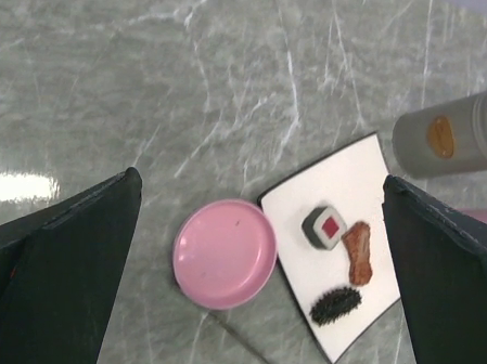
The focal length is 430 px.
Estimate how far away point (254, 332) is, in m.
0.467
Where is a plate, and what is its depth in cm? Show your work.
Pixel: (225, 249)
Edge pixels: (176, 278), (273, 230)
Apparent size = √((273 − 176)² + (278 − 230)²) = 108 px
Real size ≈ 11.3 cm
Distance from the camera = focal length × real size / apparent size = 430 × 11.3 / 108 = 45.0 cm
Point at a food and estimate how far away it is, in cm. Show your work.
Pixel: (357, 238)
Edge pixels: (355, 225), (359, 285)
Apparent size = √((359 − 355)² + (285 − 225)²) = 60 px
Real size ≈ 7.5 cm
Distance from the camera = focal length × real size / apparent size = 430 × 7.5 / 60 = 53.8 cm
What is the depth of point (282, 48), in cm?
56.3
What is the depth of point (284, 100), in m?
0.548
